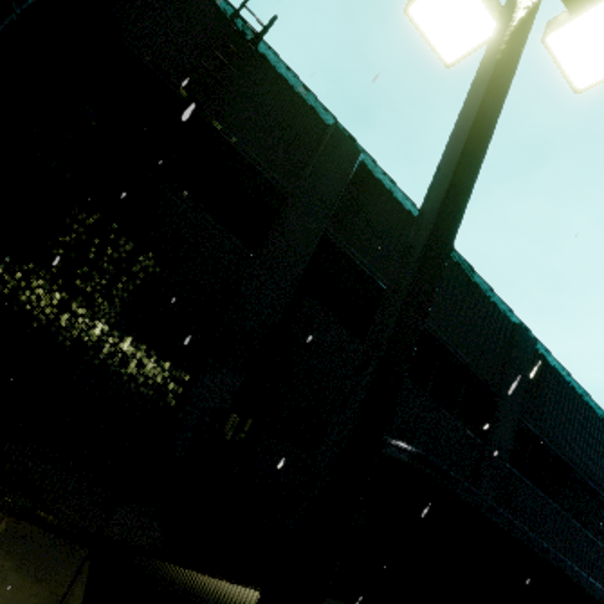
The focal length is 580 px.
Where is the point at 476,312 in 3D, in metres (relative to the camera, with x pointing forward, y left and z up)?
(15.87, -4.97, -0.34)

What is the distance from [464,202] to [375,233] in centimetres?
1099

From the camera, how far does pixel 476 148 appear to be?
11.2 feet

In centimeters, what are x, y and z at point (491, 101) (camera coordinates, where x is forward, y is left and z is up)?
(360, -118, 122)

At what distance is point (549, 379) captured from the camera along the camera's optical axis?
17407mm

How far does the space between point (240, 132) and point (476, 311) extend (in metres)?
8.00

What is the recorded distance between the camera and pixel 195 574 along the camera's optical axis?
6580 mm

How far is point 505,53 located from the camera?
382 cm

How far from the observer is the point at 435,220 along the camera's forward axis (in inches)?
119

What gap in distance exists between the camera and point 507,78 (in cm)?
378

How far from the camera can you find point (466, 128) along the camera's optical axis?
345 cm

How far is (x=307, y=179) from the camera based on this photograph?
42.2 ft

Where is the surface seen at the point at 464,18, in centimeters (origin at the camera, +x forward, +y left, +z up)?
(531, -148, 251)

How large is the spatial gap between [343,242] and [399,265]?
10.5 meters

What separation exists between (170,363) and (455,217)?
7961 millimetres

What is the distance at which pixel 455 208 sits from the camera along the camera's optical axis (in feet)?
10.4
